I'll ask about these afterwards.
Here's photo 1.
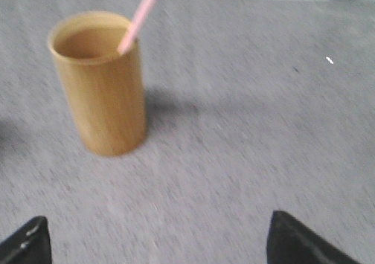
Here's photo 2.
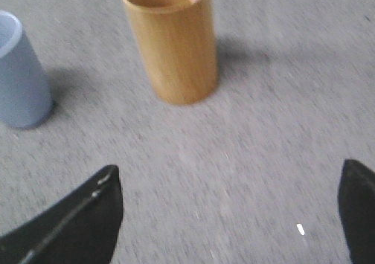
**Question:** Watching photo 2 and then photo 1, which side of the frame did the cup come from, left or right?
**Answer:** Right.

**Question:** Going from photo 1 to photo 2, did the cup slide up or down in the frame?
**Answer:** Up.

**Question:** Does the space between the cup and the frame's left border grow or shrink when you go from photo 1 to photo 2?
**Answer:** Grow.

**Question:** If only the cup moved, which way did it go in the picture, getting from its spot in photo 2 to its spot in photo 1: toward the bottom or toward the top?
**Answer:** Toward the bottom.

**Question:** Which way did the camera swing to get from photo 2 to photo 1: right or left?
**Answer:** Right.

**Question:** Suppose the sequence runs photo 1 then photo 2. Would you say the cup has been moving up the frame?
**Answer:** Yes.

